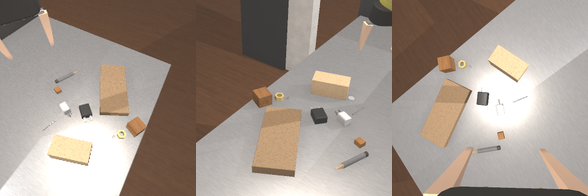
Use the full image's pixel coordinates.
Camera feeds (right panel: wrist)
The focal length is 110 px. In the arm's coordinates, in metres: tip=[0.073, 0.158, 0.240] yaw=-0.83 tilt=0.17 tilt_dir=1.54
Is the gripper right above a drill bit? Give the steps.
Drill bit: at (519, 99)
Where the gripper would land: (510, 117)
Offset right in the image: about 0.029 m
Offset up in the image: about 0.064 m
Image right, in the arm's axes = (cos(yaw), sin(yaw)) = (cos(-0.83), sin(-0.83)) = (0.675, -0.738)
Image up, in the arm's axes = (-sin(yaw), cos(yaw)) = (0.738, 0.675)
Move = offset right * image right + offset up * image up = 0.029 * (0.675, -0.738) + 0.064 * (0.738, 0.675) = (0.067, 0.022) m
Goal = tip + move = (0.073, 0.158) + (0.067, 0.022) = (0.140, 0.180) m
Length of the move = sqrt(0.067^2 + 0.022^2) = 0.071 m
Lined up (within 0.02 m)? 0.071 >= 0.02, so no
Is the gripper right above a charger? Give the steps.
Charger: at (482, 98)
Where the gripper would land: (510, 117)
Offset right in the image: about -0.094 m
Offset up in the image: about 0.068 m
Image right, in the arm's axes = (cos(yaw), sin(yaw)) = (cos(-0.83), sin(-0.83)) = (0.675, -0.738)
Image up, in the arm's axes = (-sin(yaw), cos(yaw)) = (0.738, 0.675)
Move = offset right * image right + offset up * image up = -0.094 * (0.675, -0.738) + 0.068 * (0.738, 0.675) = (-0.013, 0.115) m
Goal = tip + move = (0.073, 0.158) + (-0.013, 0.115) = (0.060, 0.273) m
Length of the move = sqrt((-0.013)^2 + 0.115^2) = 0.116 m
Lined up (within 0.02 m)? 0.116 >= 0.02, so no
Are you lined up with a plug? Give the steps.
Plug: at (499, 108)
Where the gripper would land: (510, 117)
Offset right in the image: about -0.033 m
Offset up in the image: about 0.035 m
Image right, in the arm's axes = (cos(yaw), sin(yaw)) = (cos(-0.83), sin(-0.83)) = (0.675, -0.738)
Image up, in the arm's axes = (-sin(yaw), cos(yaw)) = (0.738, 0.675)
Move = offset right * image right + offset up * image up = -0.033 * (0.675, -0.738) + 0.035 * (0.738, 0.675) = (0.004, 0.048) m
Goal = tip + move = (0.073, 0.158) + (0.004, 0.048) = (0.077, 0.206) m
Length of the move = sqrt(0.004^2 + 0.048^2) = 0.048 m
Lined up (within 0.02 m)? 0.048 >= 0.02, so no
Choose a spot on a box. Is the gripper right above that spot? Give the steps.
Box: at (508, 63)
Where the gripper would land: (510, 117)
Offset right in the image: about -0.009 m
Offset up in the image: about 0.174 m
Image right, in the arm's axes = (cos(yaw), sin(yaw)) = (cos(-0.83), sin(-0.83)) = (0.675, -0.738)
Image up, in the arm's axes = (-sin(yaw), cos(yaw)) = (0.738, 0.675)
Move = offset right * image right + offset up * image up = -0.009 * (0.675, -0.738) + 0.174 * (0.738, 0.675) = (0.122, 0.124) m
Goal = tip + move = (0.073, 0.158) + (0.122, 0.124) = (0.195, 0.282) m
Length of the move = sqrt(0.122^2 + 0.124^2) = 0.174 m
Lined up (within 0.02 m)? 0.174 >= 0.02, so no
